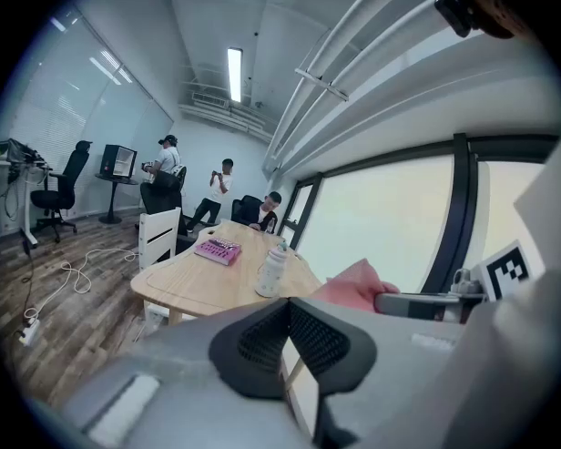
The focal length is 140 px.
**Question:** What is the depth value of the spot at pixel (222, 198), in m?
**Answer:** Roughly 2.633 metres.

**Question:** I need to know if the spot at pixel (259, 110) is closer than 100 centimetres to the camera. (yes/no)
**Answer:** No.

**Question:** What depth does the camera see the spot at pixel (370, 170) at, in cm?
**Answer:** Roughly 108.9 centimetres.

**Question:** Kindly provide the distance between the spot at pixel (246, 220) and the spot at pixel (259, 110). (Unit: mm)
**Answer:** Roughly 2711 millimetres.

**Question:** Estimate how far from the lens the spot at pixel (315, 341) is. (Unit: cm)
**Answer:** Roughly 6.9 centimetres.

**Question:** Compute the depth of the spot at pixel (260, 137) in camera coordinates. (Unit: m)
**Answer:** Roughly 3.238 metres.

